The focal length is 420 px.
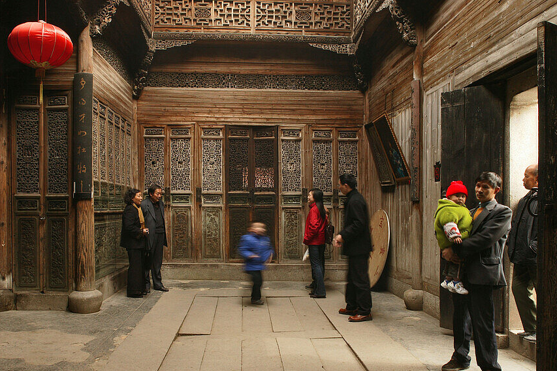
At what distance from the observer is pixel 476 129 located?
4434 millimetres

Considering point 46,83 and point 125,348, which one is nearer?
point 125,348

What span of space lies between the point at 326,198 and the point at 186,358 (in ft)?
16.0

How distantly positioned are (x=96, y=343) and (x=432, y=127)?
4599mm

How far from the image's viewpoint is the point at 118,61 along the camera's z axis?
273 inches

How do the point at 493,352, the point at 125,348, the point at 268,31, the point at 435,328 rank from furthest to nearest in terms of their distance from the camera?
the point at 268,31 > the point at 435,328 > the point at 125,348 > the point at 493,352

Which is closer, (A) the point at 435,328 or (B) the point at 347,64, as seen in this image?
(A) the point at 435,328

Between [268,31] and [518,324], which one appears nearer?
[518,324]

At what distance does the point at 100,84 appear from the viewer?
19.7 ft

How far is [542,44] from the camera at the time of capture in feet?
9.40

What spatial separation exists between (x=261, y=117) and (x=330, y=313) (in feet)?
13.3

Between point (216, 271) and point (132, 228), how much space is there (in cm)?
226

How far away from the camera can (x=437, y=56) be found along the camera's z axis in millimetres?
5423

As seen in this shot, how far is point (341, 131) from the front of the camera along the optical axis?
27.2 ft

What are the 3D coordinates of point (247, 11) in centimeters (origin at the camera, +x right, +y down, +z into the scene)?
(-58, -322, 771)

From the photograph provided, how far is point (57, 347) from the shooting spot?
4.01m

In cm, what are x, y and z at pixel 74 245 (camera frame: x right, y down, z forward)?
(-267, 79, 537)

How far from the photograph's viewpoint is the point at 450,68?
5049 millimetres

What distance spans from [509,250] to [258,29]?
5.58 m

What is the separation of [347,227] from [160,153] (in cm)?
431

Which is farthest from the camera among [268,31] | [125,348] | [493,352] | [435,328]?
[268,31]

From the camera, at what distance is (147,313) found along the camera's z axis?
5.31 m

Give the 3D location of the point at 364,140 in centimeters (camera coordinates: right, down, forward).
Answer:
(164, -88, 824)
